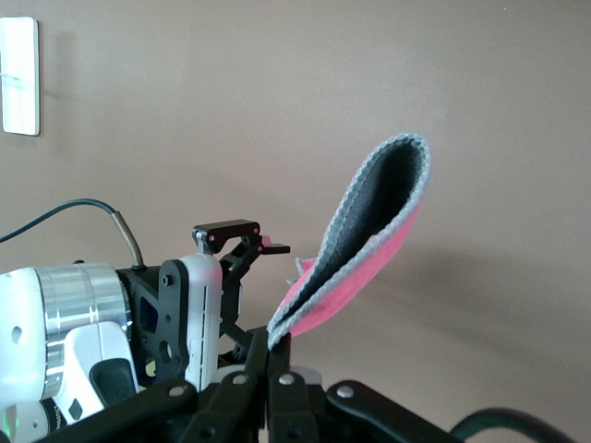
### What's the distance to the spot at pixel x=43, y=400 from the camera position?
Roughly 25.9 cm.

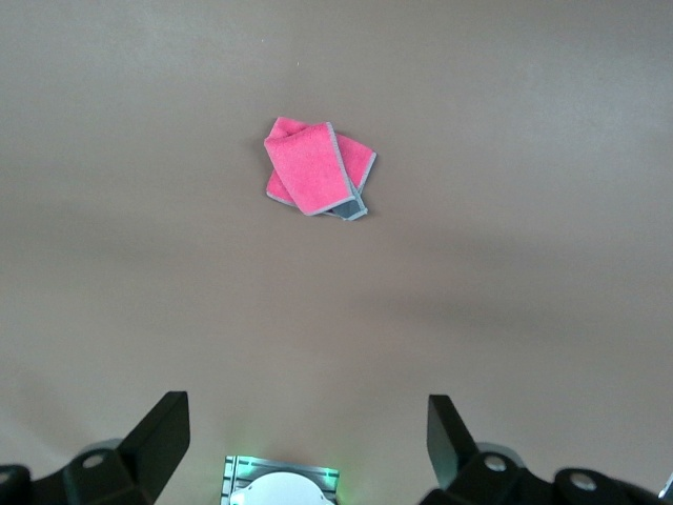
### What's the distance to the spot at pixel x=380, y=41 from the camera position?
Roughly 49.0 cm.

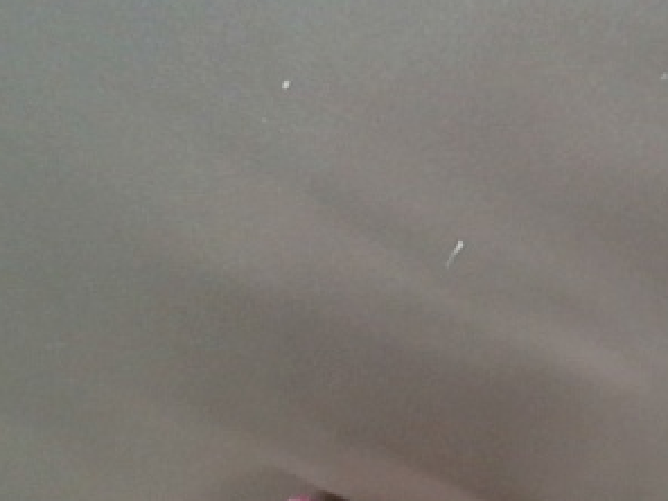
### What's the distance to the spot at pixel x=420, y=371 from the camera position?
Roughly 18.9 cm.

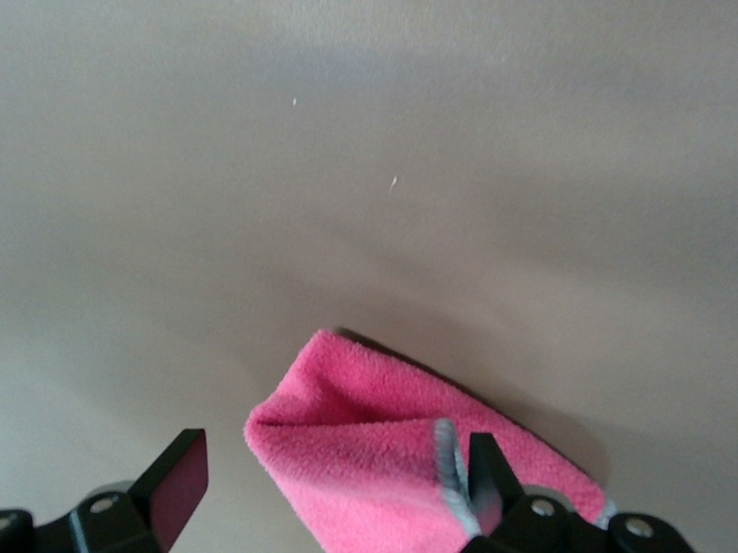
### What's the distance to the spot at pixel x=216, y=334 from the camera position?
Roughly 22.7 cm.

